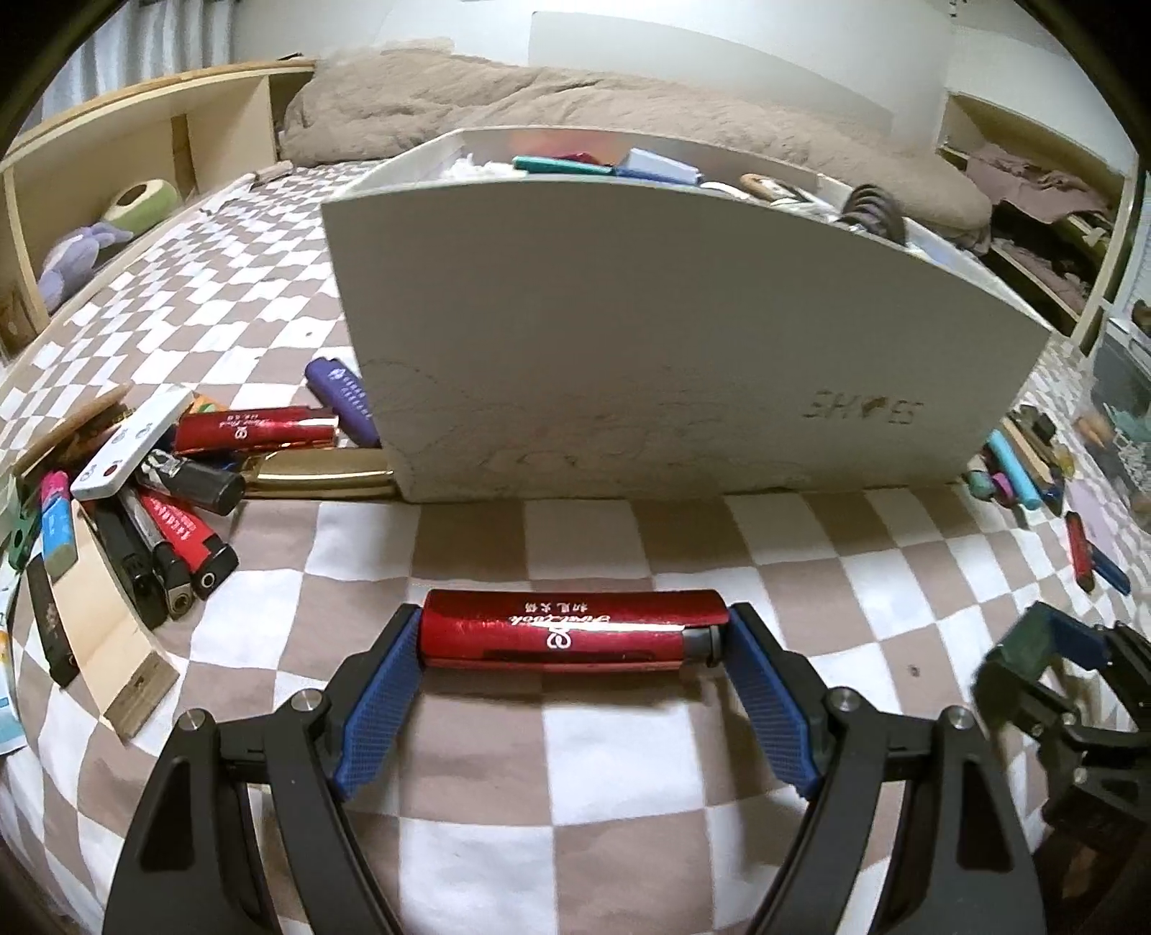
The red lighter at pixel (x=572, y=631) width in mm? 20
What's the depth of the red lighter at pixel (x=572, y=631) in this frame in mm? 104
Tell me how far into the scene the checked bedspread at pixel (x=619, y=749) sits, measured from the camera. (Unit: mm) 101
